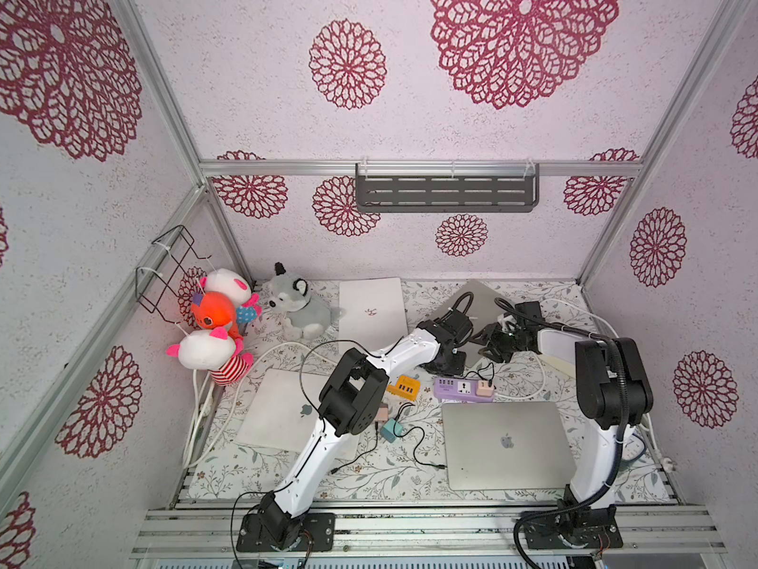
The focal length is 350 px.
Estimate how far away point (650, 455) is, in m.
0.869
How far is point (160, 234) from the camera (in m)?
0.814
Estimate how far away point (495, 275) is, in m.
1.271
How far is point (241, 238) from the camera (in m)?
1.136
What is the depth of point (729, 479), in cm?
73.5
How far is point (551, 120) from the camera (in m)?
0.869
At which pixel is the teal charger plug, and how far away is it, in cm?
(392, 430), 86.6 cm
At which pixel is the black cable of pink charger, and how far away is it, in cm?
(376, 426), 90.1 cm
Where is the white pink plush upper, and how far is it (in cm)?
(228, 283), 95.6 cm
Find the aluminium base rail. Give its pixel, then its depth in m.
(162, 531), 0.770 m
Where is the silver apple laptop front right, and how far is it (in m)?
(490, 445), 0.865 m
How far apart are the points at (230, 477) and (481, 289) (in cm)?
91.9
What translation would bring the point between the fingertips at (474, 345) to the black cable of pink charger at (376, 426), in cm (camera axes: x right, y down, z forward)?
-27.6, 19.5, -13.1
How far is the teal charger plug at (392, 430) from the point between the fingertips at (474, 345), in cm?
34.7
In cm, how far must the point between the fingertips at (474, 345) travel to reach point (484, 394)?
16.1
